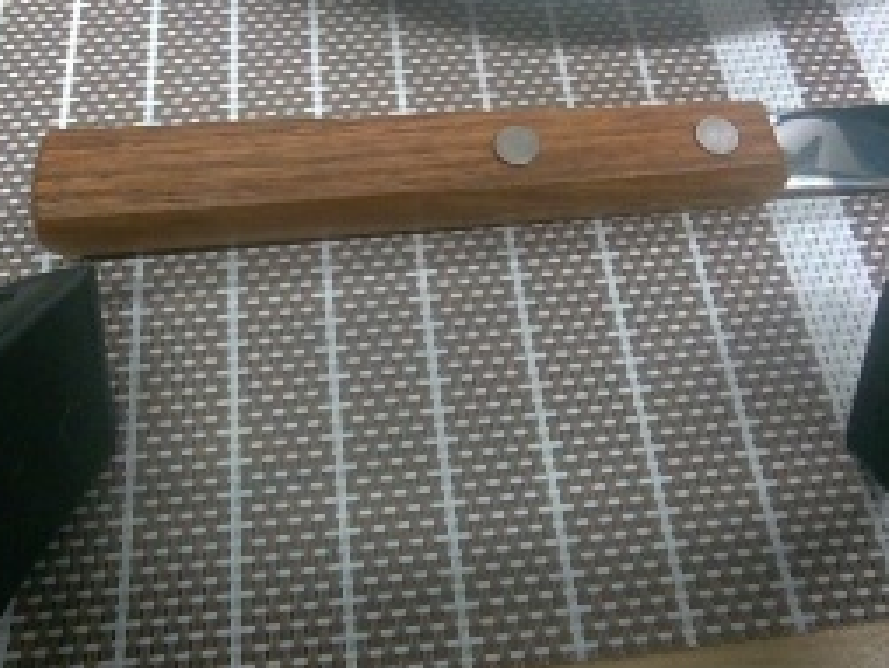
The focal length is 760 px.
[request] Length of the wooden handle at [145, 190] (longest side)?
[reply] 9.7 centimetres.
